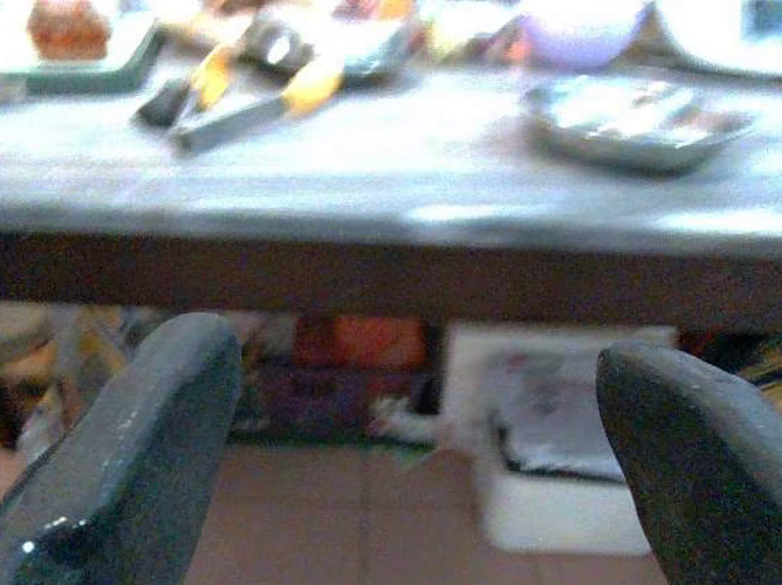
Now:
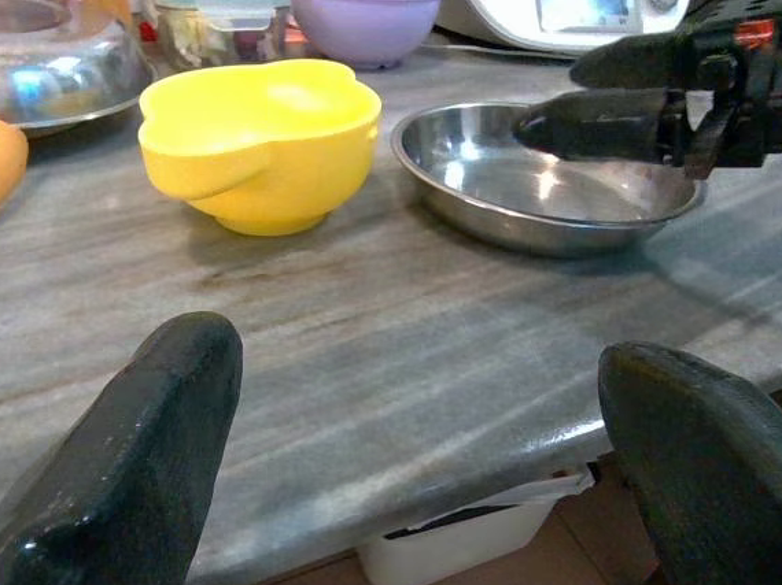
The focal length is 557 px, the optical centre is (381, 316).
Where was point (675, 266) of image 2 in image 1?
[719, 180]
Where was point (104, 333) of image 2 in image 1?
[356, 150]
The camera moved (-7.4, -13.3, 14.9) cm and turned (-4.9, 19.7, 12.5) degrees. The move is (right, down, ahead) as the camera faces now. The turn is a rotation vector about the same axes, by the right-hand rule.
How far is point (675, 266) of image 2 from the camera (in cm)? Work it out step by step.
Match in image 1: (719, 180)
Lens distortion: small
Without the rotation = (719, 180) rotated by (4.9, -19.7, -12.5) degrees = (465, 104)
Shift in x = 465 - 675 = -210 px
Pixels from centre = 465 - 381 = 84 px
Depth = (focal length * move right - pixels from centre * move ahead) / shift = (557 * (-7.4) - 84 * 14.9) / (-210) = (-4121.8 - 1251.6) / (-210) = -5373.4 / (-210) = 25.6 cm
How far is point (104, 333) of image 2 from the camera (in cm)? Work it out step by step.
Match in image 1: (356, 150)
Lens distortion: small
Without the rotation = (356, 150) rotated by (4.9, -19.7, -12.5) degrees = (103, 112)
Shift in y = 112 - 333 = -221 px
Pixels from centre = 112 - 316 = -204 px
Depth = (focal length * move down - pixels from centre * move ahead) / shift = (557 * (-13.3) - (-204) * 14.9) / (-221) = (-7408.1 - (-3039.6)) / (-221) = -4368.5 / (-221) = 19.8 cm
